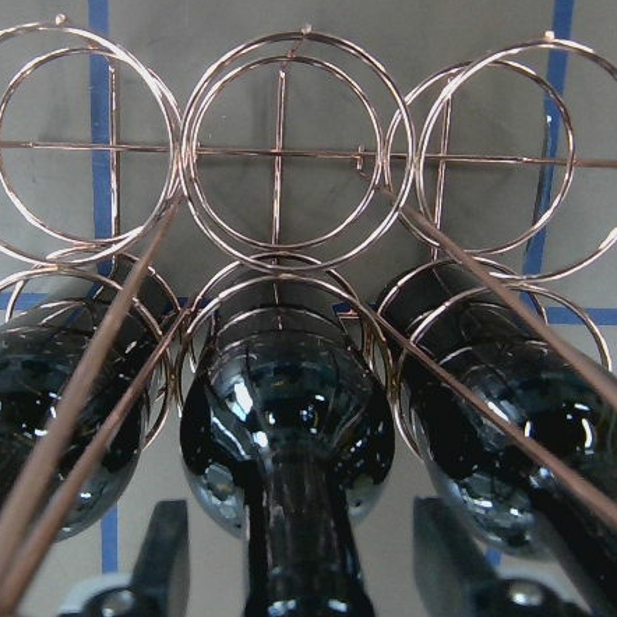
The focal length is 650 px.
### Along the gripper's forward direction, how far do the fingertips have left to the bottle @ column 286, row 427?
2.5 centimeters.

